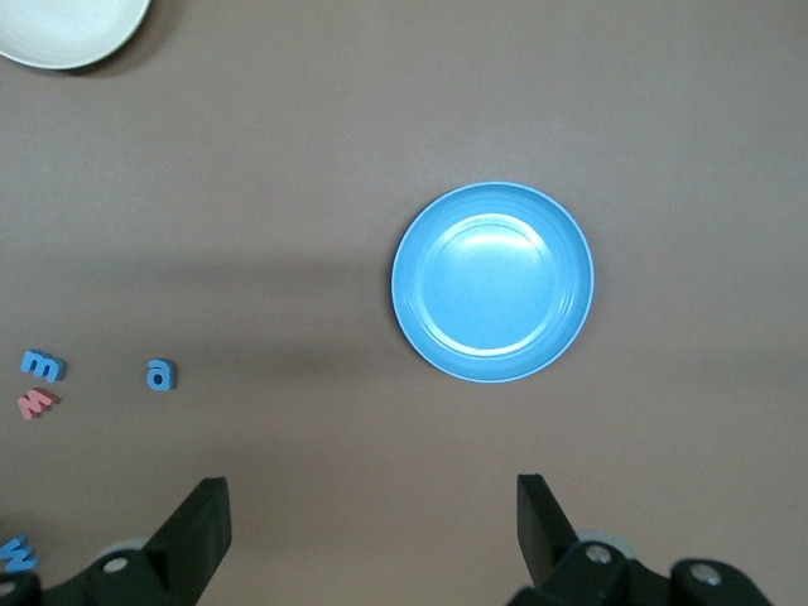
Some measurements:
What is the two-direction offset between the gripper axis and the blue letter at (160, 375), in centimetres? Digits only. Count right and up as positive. -24.2, -5.3
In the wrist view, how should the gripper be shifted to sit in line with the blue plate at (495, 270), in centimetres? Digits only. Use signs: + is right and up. 10.3, 5.6
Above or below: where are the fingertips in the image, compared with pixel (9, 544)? above
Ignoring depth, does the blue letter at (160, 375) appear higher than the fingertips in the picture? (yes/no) yes
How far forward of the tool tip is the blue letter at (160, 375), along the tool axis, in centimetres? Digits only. 34.1
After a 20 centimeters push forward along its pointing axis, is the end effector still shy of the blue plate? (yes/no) yes
